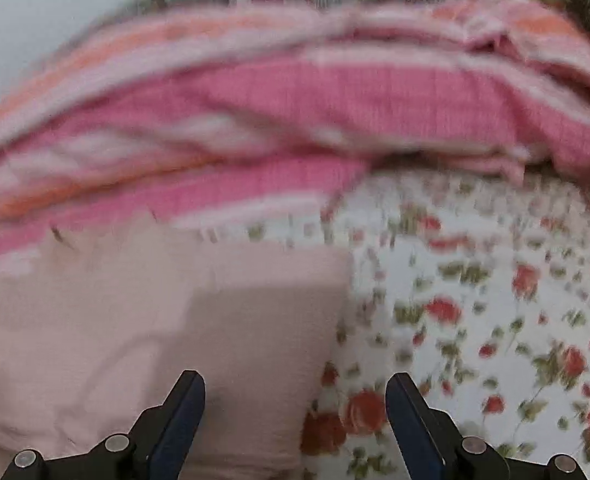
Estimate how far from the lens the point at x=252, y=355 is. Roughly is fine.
~6 in
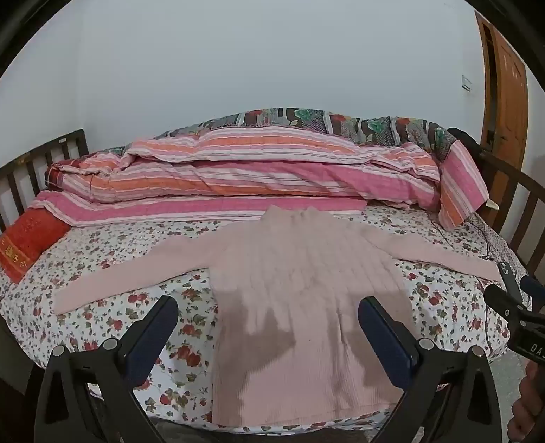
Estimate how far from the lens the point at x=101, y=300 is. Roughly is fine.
~12 in
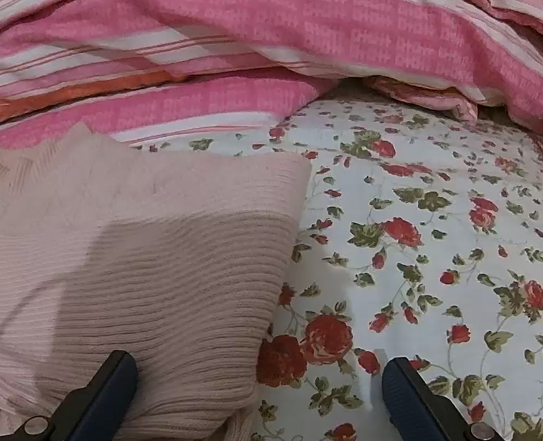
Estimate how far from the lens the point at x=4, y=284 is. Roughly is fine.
~5 in
